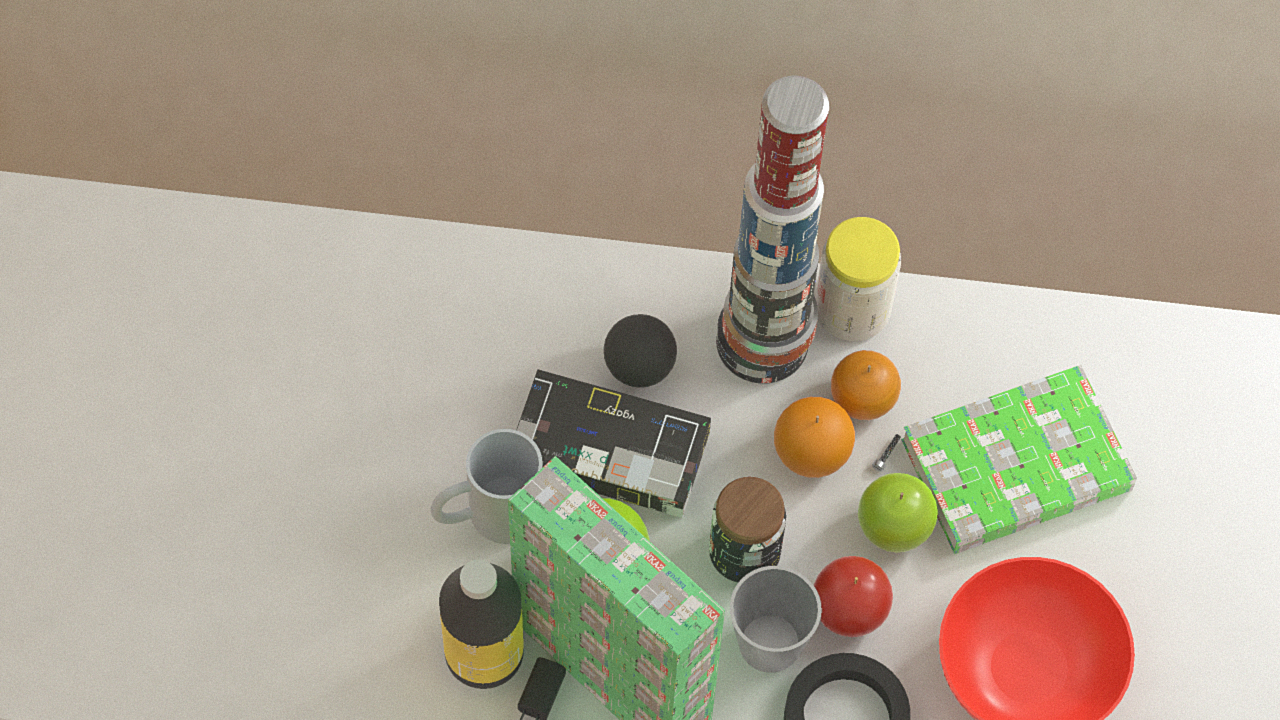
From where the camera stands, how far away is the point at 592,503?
8.114 feet

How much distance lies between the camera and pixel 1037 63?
9.480 feet

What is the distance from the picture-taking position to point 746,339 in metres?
2.77

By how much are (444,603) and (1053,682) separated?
0.54 meters

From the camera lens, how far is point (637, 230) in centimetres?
328.1

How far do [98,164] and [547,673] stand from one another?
0.92 metres

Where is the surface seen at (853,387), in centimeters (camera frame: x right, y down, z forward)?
(19.1, 2.5, 276.7)

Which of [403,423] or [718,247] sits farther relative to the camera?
[718,247]

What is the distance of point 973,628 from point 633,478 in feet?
1.07

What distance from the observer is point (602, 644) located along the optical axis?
100.73 inches

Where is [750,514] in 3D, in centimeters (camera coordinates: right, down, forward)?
(9.5, 13.3, 265.9)

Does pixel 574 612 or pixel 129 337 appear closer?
pixel 574 612

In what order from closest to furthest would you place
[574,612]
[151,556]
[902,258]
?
[574,612]
[151,556]
[902,258]

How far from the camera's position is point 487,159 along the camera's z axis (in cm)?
318.0

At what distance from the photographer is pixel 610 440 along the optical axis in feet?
9.06

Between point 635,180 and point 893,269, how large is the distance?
19.83 inches

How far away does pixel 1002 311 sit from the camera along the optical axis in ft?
9.39
